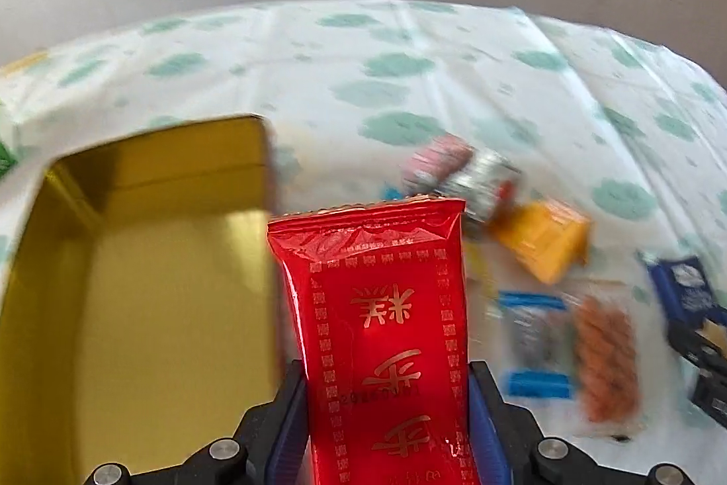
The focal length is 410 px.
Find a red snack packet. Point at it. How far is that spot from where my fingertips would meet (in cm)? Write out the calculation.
Where the fingertips would meet: at (388, 374), depth ≈ 13.1 cm
Red snack packet: at (376, 288), depth ≈ 11.1 cm
Ahead = object depth - fingertip depth = 11.1 - 13.1 = -2.0 cm
Right of the fingertips ≈ -0.3 cm
Down from the fingertips ≈ -2.9 cm
Total distance = √(ahead² + right² + down²) = √((-2.0)² + (-0.3)² + (-2.9)²) = 3.5 cm
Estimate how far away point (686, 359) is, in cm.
20.5
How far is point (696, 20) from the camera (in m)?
0.980
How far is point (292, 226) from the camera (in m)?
0.114
